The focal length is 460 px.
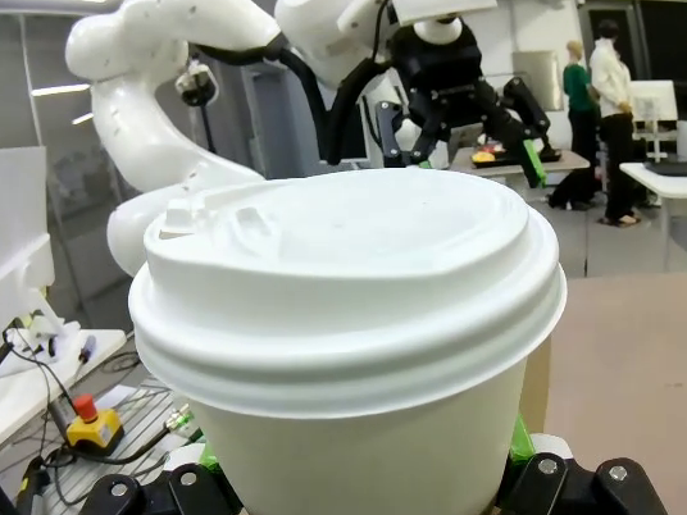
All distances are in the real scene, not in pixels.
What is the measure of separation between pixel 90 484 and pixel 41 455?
0.614 ft

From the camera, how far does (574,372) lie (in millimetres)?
471

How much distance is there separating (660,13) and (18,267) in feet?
22.853

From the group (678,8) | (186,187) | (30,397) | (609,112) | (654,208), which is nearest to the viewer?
(186,187)

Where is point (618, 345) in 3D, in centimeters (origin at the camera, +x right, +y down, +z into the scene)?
(33.7, 10.4, 49.9)

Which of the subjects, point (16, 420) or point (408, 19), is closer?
point (408, 19)

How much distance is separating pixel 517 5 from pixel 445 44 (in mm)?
6238

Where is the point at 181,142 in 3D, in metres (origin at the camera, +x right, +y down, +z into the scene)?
(-0.233, -0.167, 0.637)

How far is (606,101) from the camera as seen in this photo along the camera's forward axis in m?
3.362

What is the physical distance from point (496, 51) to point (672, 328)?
5.983m

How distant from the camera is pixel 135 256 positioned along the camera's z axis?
552 mm

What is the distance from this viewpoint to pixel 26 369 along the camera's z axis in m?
0.826

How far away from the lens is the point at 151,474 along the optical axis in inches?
24.61

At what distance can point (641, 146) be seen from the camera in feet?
13.255

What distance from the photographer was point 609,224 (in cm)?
371.7

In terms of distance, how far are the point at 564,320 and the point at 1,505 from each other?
29.73 inches

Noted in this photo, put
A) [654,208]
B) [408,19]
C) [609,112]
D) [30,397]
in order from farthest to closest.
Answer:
[654,208], [609,112], [30,397], [408,19]

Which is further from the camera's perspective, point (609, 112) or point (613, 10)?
point (613, 10)

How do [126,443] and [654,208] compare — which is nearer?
[126,443]

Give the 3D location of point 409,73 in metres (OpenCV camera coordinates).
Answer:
(0.057, -0.160, 0.384)

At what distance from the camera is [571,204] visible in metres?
4.389

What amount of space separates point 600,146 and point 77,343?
4355 millimetres

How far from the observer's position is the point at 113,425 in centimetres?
72.0
